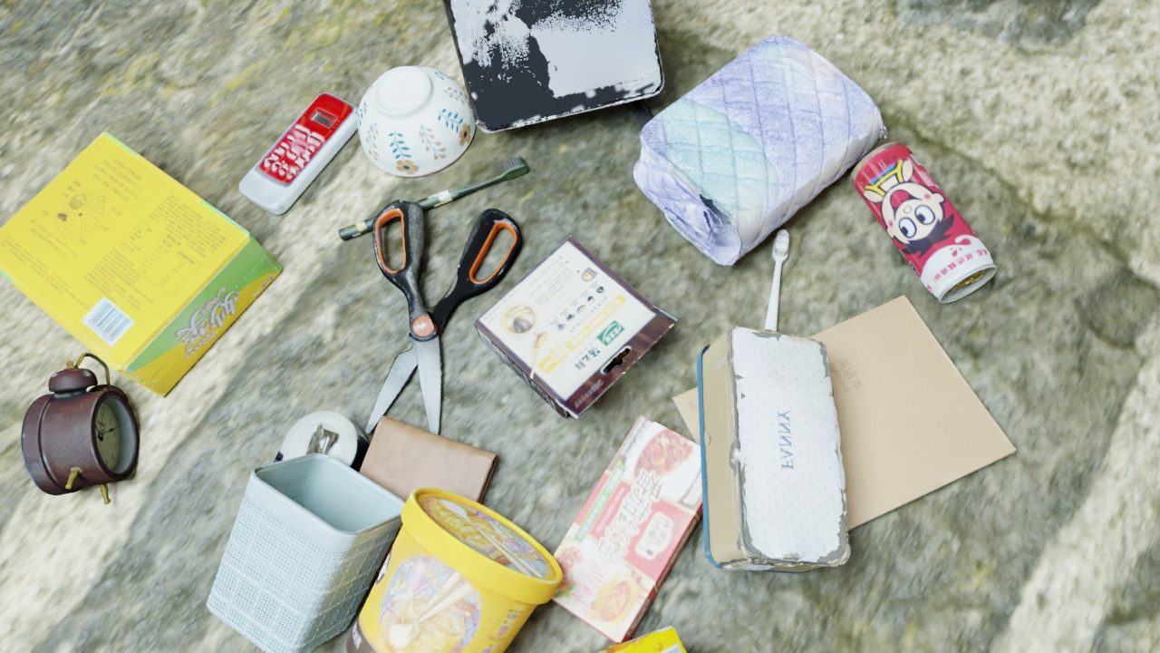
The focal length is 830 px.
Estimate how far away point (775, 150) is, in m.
0.67
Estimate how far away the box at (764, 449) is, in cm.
59.5
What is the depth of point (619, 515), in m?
0.60
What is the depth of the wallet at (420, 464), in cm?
64.8
